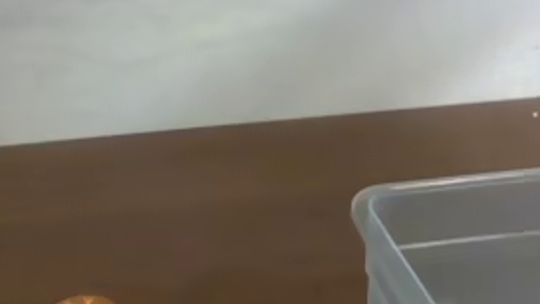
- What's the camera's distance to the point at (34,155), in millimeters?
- Depth: 571 millimeters.
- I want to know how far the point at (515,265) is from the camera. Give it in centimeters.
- Estimated at 33 centimeters.
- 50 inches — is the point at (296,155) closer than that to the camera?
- yes
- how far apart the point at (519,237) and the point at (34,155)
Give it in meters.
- About 0.42 meters, straight-line.
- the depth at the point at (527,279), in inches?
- 13 inches.
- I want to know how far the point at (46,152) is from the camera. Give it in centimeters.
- Maybe 58 centimeters.
